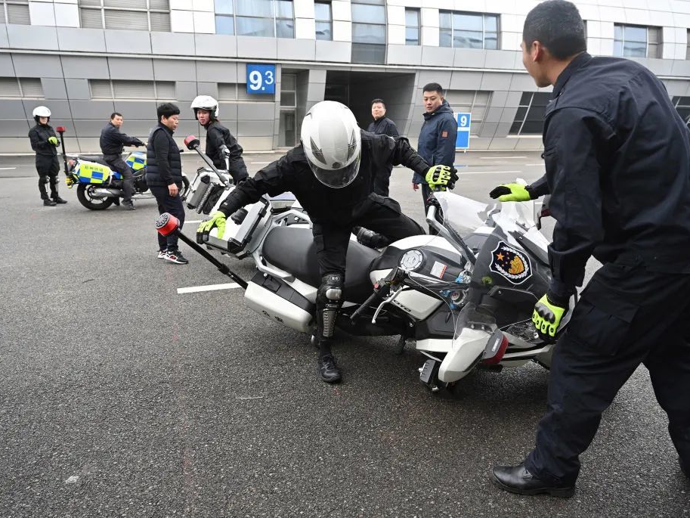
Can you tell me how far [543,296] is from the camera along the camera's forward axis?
78.7 inches

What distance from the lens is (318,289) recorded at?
320 cm

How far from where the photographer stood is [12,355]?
350 centimetres

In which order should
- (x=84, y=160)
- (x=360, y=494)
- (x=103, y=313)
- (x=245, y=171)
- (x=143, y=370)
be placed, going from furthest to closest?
(x=84, y=160)
(x=245, y=171)
(x=103, y=313)
(x=143, y=370)
(x=360, y=494)

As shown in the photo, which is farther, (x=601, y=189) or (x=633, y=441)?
(x=633, y=441)

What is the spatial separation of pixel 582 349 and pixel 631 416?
3.67 feet

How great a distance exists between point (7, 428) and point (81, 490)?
0.81 metres

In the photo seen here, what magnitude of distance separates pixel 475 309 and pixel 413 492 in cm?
93

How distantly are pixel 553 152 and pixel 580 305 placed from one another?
656 millimetres

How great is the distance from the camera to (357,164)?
2927 millimetres

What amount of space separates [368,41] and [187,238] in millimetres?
20978

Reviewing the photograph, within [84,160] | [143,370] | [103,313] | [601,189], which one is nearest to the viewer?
[601,189]

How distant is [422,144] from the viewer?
6.31 m

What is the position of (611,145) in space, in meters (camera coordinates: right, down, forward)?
(1.01, -0.43, 1.75)

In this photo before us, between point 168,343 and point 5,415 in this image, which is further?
point 168,343

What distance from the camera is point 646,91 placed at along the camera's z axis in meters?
1.77

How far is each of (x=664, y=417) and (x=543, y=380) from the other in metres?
0.68

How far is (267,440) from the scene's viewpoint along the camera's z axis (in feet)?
8.36

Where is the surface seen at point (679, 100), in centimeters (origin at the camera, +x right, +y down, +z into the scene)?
(1953, -927, 2671)

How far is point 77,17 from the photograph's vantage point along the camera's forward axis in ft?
59.5

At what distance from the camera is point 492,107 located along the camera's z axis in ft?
79.2

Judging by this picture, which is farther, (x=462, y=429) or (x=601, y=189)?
(x=462, y=429)

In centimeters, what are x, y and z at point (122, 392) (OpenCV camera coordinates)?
(-143, 86, 302)
